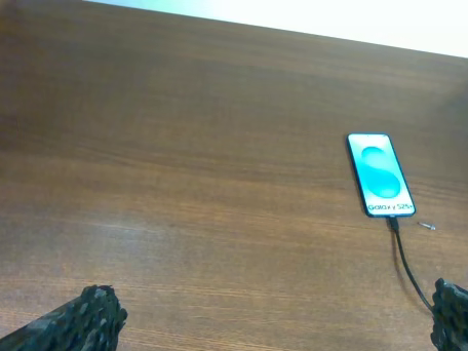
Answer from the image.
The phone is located 43.1 centimetres from the end effector's fingertips.
